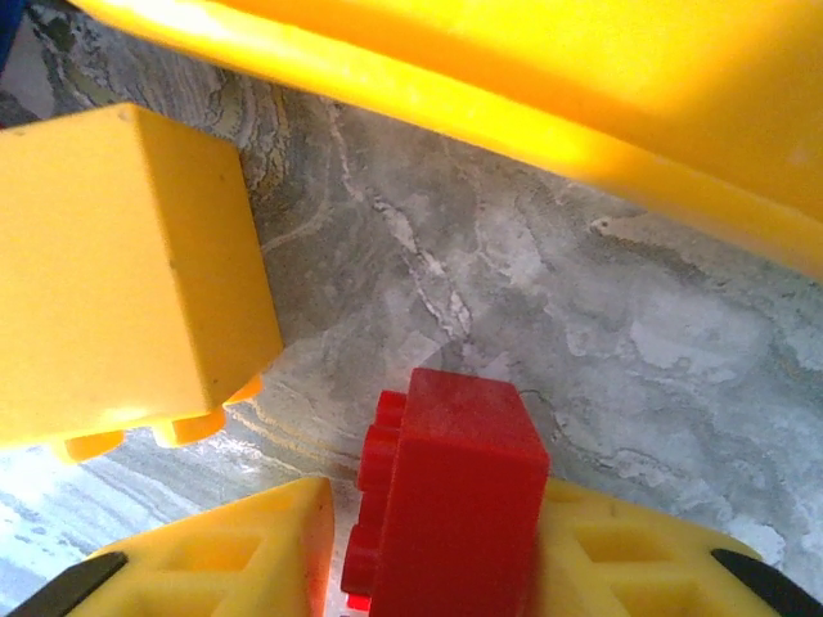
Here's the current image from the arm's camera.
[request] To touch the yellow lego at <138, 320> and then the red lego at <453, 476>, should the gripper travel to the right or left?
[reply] right
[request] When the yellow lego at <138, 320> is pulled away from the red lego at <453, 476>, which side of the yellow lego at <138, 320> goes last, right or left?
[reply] right
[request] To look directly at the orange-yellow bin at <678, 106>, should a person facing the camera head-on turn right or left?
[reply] left
